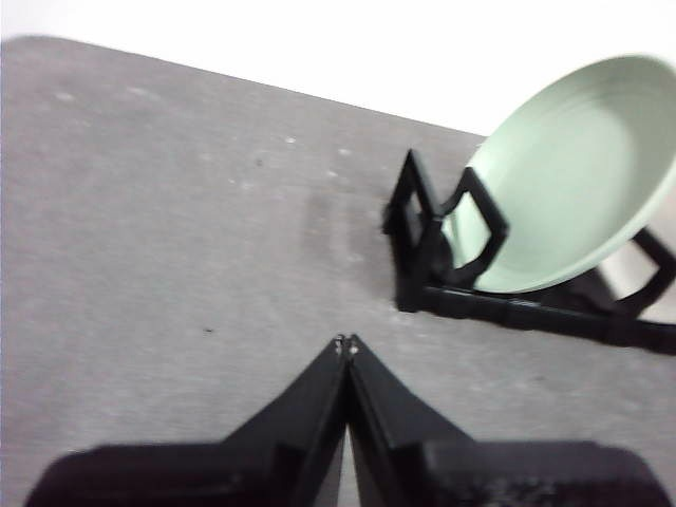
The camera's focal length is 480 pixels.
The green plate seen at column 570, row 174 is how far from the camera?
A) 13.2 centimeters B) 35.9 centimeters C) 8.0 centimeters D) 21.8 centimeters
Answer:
B
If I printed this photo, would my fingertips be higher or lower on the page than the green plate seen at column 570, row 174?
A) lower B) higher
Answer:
A
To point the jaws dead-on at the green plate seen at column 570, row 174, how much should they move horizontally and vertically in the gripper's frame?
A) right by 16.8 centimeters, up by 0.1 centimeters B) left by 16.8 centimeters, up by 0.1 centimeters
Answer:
A
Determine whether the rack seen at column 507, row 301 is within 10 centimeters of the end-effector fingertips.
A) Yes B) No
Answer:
B
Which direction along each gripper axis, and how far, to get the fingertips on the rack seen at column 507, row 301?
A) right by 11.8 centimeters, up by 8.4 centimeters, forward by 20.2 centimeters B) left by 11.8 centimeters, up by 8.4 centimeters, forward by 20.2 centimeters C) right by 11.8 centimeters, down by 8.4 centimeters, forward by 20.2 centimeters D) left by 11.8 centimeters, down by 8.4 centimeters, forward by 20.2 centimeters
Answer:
C
